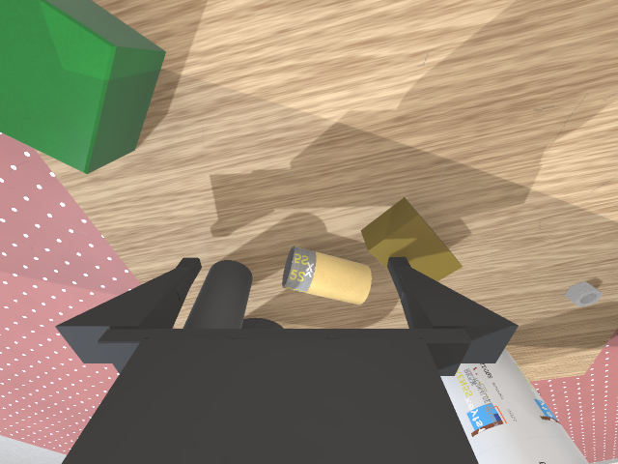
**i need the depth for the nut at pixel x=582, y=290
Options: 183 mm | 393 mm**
183 mm

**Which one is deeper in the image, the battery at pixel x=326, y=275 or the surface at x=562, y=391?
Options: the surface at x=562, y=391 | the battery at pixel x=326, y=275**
the surface at x=562, y=391

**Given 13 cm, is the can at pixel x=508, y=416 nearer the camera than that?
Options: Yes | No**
No

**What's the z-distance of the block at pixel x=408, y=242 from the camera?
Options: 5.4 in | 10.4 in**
5.4 in

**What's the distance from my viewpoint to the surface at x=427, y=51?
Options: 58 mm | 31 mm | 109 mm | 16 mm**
109 mm

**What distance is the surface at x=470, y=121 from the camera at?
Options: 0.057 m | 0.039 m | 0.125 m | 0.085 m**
0.125 m

